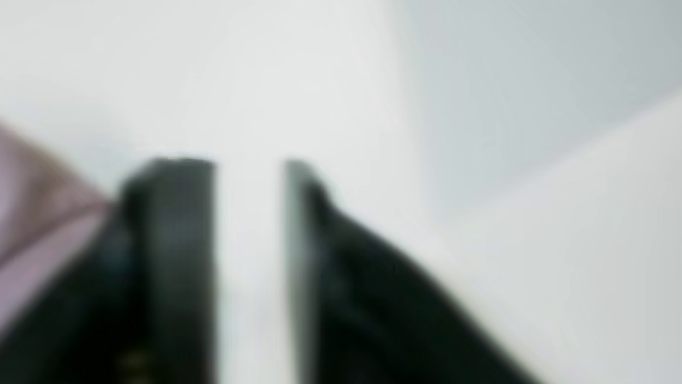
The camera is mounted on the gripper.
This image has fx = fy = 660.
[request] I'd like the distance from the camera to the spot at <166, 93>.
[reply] 15.0 cm
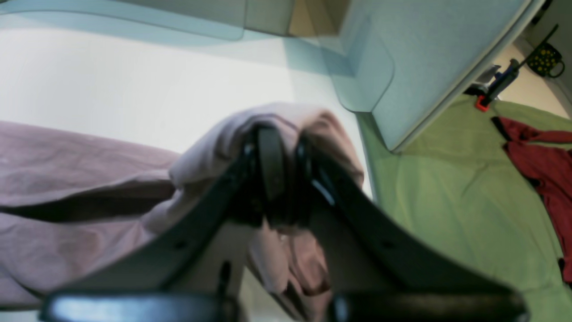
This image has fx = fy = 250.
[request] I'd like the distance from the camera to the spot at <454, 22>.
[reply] 32.2 cm
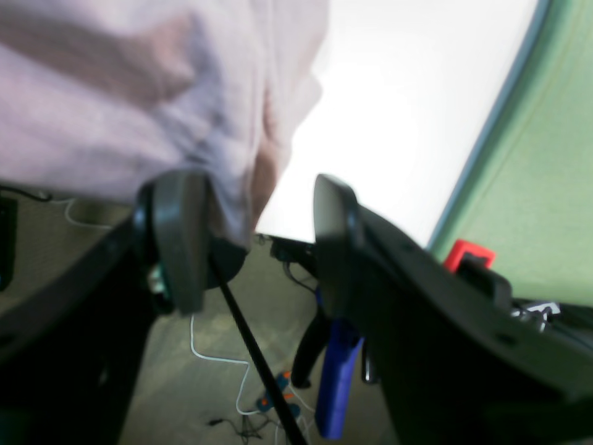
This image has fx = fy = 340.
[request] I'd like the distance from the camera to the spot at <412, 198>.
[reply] 17.0 cm
